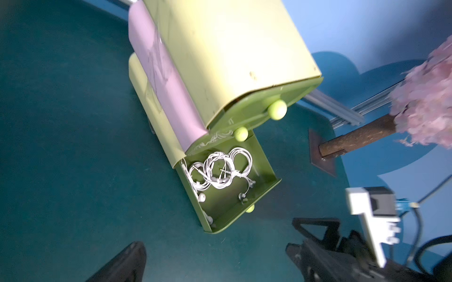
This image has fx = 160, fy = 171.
The round pale knob at (276,109) left of the gripper?

No.

Determine the axial distance between the fingertips and the bottom drawer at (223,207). Round it.

Approx. 18 centimeters.

Could you estimate how far the round pale knob at (276,109) is from the camera? Round it.

About 19 centimeters.

